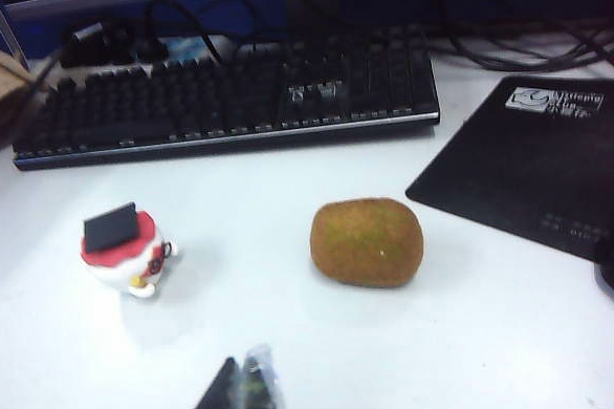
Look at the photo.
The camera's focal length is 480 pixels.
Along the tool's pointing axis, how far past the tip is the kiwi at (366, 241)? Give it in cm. 15.9 cm.
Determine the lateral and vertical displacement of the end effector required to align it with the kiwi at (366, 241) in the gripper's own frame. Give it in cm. Right 5.4 cm / down 9.9 cm.
